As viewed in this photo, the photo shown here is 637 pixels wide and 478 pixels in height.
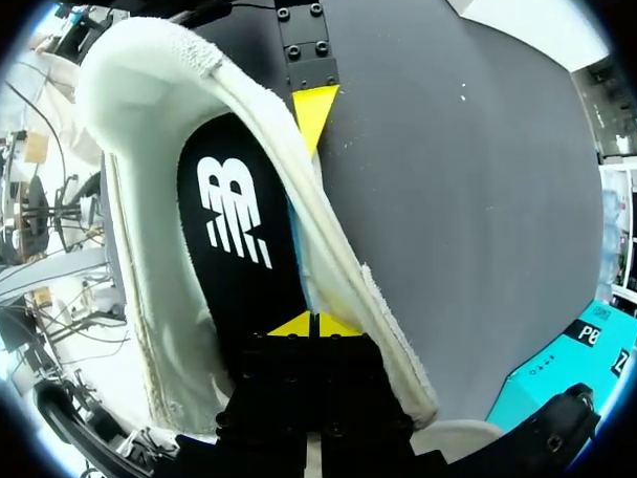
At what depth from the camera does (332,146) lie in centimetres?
13.0

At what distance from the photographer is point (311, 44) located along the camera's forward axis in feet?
0.217

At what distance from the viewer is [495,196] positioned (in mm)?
129

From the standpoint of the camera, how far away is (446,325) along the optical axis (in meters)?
0.143

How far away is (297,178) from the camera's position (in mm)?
72

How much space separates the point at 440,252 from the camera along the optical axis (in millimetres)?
136

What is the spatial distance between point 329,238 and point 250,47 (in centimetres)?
16.6

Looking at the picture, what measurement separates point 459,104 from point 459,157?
0.046 metres

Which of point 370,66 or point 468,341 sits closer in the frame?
point 370,66

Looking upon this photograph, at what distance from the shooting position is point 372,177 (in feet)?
0.431

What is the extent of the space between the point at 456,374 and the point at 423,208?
0.527ft

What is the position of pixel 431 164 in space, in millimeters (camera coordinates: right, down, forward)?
(75, -49, 128)

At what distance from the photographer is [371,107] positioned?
125mm

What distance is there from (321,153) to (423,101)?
8.6 cm

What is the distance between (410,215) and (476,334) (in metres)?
0.126

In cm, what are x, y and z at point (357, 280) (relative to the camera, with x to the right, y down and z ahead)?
(1.4, 1.5, 7.8)

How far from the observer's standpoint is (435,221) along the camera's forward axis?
133 millimetres

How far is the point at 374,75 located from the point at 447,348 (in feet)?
0.714

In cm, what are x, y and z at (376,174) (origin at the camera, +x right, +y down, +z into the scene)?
(3.6, -4.0, 13.1)
